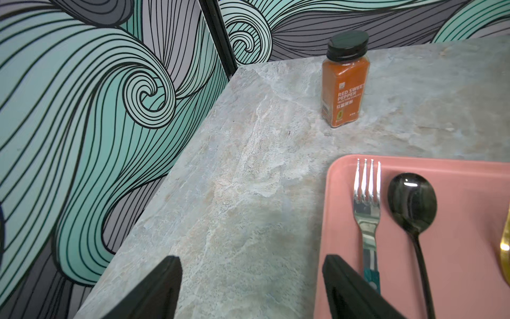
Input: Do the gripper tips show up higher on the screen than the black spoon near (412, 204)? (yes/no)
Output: no
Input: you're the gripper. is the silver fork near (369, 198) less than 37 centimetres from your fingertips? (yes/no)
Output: yes
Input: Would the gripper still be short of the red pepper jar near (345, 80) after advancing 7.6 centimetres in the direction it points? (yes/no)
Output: yes
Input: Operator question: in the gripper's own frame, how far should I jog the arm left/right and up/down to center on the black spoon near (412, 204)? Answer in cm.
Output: right 15.0 centimetres / down 2.2 centimetres
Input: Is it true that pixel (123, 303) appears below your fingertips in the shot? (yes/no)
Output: yes
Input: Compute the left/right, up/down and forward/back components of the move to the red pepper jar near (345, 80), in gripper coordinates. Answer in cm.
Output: right 11.1 centimetres / up 7.2 centimetres / forward 16.9 centimetres
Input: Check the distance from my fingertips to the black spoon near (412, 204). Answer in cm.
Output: approximately 16.7 centimetres
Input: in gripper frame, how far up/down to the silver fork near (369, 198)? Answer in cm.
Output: down 3.3 centimetres
